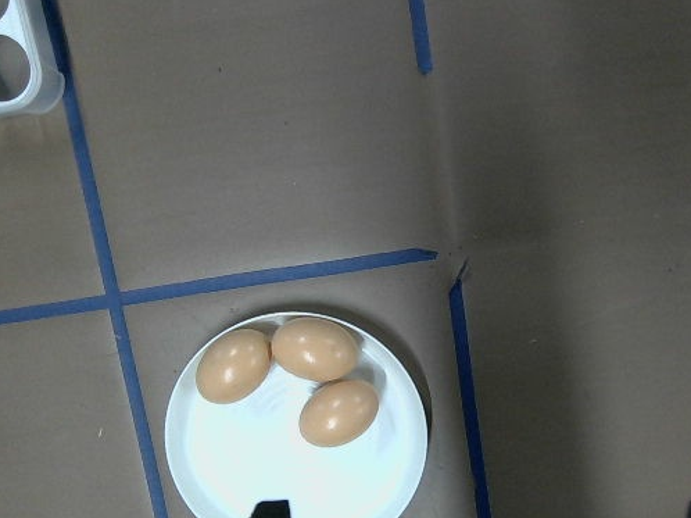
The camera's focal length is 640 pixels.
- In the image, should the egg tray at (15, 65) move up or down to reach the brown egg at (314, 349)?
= down
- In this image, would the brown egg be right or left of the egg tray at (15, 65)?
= right
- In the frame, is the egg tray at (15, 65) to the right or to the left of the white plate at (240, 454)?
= left
